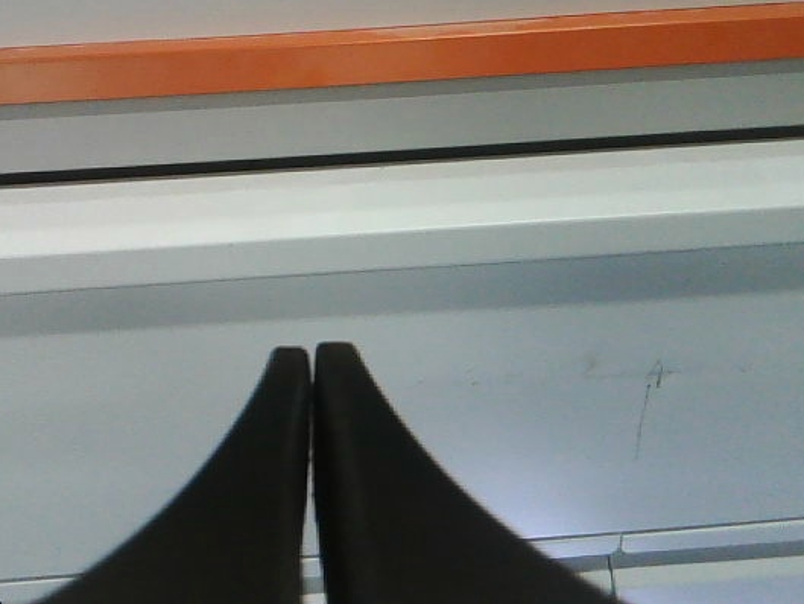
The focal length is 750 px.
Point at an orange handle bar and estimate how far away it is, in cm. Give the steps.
Position in the image: (329, 58)
Opposite edges: (326, 30), (329, 85)
Apparent size = √((329 − 326)² + (85 − 30)²) = 55 px
Actual size ≈ 2.6 cm
Depth = focal length × actual size / apparent size = 750 × 2.6 / 55 = 35.5 cm
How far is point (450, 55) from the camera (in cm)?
34.4
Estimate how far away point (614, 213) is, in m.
0.342
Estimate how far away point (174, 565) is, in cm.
6.3
